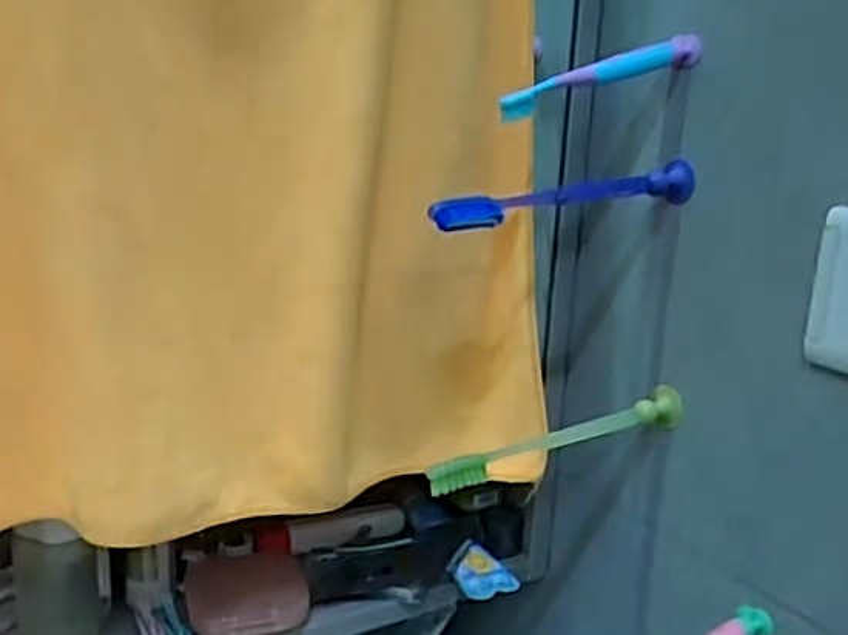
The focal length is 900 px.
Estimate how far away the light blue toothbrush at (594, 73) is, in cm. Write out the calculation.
Edge pixels: (499, 107), (701, 46)
Actual size parallel to the image plane: about 12.4 cm
Size in pixels = sqrt((701 - 499)^2 + (107 - 46)^2) = 211 px
Distance = focal length * actual size / size in pixels = 900 * 12.4 / 211 = 52.9 cm
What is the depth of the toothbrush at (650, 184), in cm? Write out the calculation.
Edge pixels: (433, 224), (695, 178)
Actual size parallel to the image plane: about 15.3 cm
Size in pixels = sqrt((695 - 433)^2 + (224 - 178)^2) = 266 px
Distance = focal length * actual size / size in pixels = 900 * 15.3 / 266 = 51.8 cm
